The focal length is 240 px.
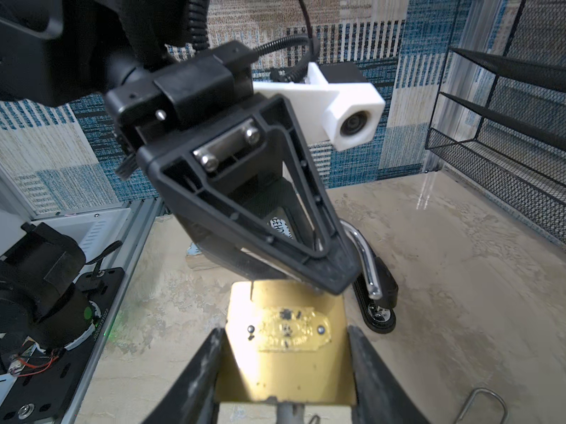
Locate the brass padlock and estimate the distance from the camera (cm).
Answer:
(281, 370), 8.0 cm

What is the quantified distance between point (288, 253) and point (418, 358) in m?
0.29

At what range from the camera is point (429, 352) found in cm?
28.7

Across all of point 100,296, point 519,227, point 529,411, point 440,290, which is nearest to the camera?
point 529,411

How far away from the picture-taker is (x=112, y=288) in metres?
0.39

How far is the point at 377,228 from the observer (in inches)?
18.04

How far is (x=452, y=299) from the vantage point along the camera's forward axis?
33.7 cm

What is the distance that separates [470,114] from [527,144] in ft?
0.44

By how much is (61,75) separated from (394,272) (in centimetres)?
41.7

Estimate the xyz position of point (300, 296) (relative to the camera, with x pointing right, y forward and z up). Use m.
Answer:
(0.007, 0.092, -0.030)

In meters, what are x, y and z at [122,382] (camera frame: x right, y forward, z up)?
(-0.190, 0.288, -0.190)

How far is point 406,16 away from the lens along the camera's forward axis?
47.3cm

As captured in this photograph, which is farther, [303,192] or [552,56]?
[552,56]

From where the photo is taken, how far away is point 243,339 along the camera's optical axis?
0.09m

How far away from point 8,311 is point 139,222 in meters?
0.30

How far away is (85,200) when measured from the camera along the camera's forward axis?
1.874ft

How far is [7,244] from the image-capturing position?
24.0 cm

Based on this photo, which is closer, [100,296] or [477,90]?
[100,296]
